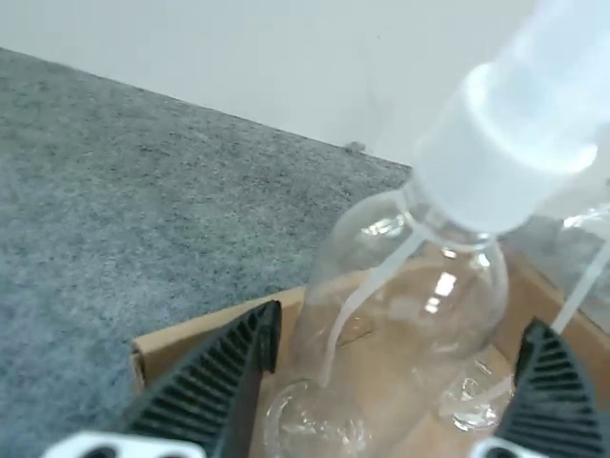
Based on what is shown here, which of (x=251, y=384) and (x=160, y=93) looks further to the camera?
(x=160, y=93)

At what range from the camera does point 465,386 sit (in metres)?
0.176

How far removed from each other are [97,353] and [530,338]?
0.141 metres

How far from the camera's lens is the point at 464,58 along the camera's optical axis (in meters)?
0.265

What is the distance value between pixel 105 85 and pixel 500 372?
0.963 feet

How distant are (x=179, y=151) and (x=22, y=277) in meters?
0.114

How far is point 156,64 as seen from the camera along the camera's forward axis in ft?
0.960

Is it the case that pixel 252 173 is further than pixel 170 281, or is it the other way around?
pixel 252 173

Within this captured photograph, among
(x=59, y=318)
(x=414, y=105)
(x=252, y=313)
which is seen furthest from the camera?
(x=414, y=105)

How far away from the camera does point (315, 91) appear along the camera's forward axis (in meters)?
0.291

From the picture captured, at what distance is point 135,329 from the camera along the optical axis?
0.539 feet

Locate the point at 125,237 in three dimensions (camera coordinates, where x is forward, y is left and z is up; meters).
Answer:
(0.197, 0.088, -0.003)

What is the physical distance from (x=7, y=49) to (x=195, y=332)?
30.2cm

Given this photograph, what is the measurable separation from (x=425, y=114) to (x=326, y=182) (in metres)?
0.085

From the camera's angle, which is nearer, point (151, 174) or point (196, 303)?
point (196, 303)

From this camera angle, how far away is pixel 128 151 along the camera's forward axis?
245 mm

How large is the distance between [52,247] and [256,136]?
0.146m

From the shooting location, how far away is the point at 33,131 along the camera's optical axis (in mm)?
238

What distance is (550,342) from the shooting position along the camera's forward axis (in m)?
0.109

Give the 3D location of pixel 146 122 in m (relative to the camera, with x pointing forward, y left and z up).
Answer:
(0.270, 0.107, 0.067)

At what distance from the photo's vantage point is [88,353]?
15.3 centimetres

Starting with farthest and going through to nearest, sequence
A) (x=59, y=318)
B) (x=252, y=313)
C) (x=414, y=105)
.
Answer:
1. (x=414, y=105)
2. (x=59, y=318)
3. (x=252, y=313)

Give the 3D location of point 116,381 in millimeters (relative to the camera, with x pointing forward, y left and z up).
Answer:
(148, 69, -52)
